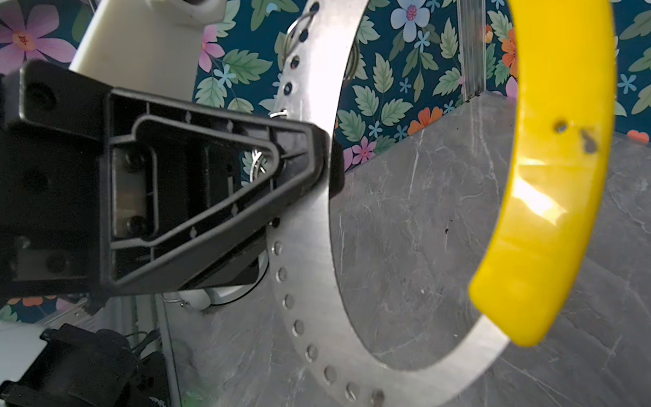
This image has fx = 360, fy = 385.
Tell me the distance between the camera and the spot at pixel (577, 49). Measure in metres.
0.067
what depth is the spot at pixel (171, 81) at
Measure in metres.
0.172
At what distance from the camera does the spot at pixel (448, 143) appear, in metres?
0.658
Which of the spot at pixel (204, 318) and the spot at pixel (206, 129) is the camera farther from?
spot at pixel (204, 318)
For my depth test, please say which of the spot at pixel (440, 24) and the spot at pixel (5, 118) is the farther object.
spot at pixel (440, 24)
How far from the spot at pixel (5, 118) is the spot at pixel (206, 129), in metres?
0.054
